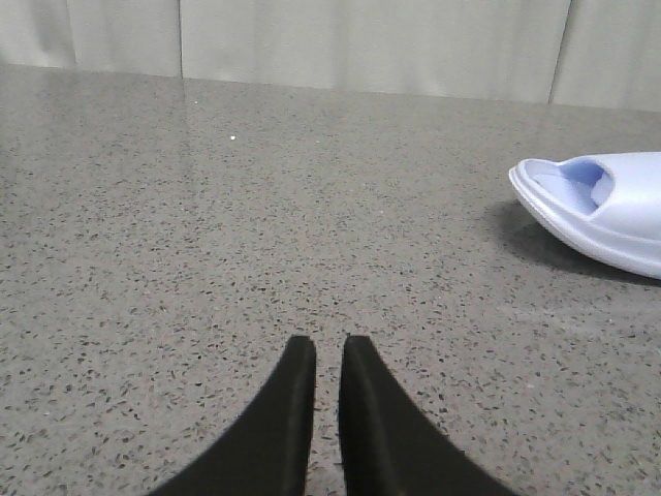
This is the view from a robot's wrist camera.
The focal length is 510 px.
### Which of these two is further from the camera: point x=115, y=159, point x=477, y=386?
Point x=115, y=159.

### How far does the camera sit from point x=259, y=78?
23.3 inches.

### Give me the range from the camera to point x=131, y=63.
22.9 inches.

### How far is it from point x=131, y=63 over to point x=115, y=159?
10.2 inches.

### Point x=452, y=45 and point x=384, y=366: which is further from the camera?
Point x=452, y=45.

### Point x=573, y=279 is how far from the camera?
10.8 inches.

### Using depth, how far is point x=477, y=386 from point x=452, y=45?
18.6 inches.

